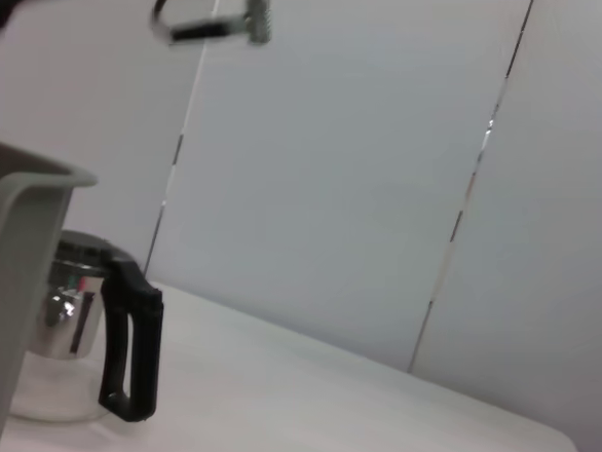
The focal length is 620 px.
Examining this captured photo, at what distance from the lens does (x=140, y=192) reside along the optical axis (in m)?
0.803

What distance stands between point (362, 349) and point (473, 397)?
0.503 ft

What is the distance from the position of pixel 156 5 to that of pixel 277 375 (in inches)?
17.25

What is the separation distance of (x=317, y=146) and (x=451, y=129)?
0.173 m

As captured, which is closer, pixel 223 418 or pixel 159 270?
pixel 223 418

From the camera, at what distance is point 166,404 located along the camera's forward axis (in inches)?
20.41

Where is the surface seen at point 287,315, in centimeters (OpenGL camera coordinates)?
(-1.9, -12.3, -85.4)

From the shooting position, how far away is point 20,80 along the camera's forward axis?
55.3 cm

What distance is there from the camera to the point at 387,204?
82.6cm

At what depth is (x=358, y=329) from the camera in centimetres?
84.1

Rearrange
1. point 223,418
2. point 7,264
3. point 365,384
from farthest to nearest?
point 365,384, point 223,418, point 7,264

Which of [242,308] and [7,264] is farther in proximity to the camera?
[242,308]

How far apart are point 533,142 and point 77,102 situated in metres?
0.542

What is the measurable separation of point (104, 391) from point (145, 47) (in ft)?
1.412

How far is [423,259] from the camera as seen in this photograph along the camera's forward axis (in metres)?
0.823

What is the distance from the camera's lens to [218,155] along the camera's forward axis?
2.802 feet

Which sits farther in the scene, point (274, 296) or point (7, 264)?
point (274, 296)

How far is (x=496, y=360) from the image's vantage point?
816 mm

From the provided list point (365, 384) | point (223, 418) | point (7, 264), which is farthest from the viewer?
point (365, 384)

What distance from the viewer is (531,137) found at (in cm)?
79.5

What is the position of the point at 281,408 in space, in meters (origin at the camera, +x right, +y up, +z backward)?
(-0.018, -0.170, -0.582)

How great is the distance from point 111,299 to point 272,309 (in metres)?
0.436

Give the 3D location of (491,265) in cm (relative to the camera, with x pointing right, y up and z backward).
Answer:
(24.5, -5.1, -81.1)
